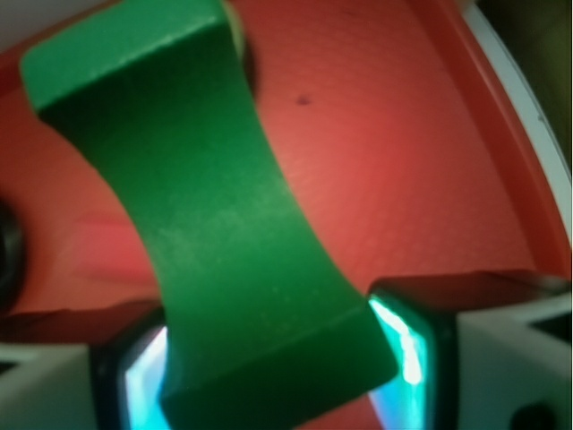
How far is it from the surface at column 260, row 98 over to the surface at column 384, row 94? [meters] Answer in a sentence.
The Euclidean distance from the surface at column 260, row 98 to the surface at column 384, row 94 measures 0.073 metres.
What distance is the surface at column 397, row 75 from the camera at? [meters] Answer in a sentence.
The surface at column 397, row 75 appears at a camera distance of 0.171 metres.
Could you estimate how far the surface at column 18, row 45 is from the camera? [meters] Answer in a sentence.
The scene depth at the surface at column 18, row 45 is 0.164 metres.
Is the surface at column 310, row 63 in excess of 0.14 metres from the lens? Answer yes or no.
Yes
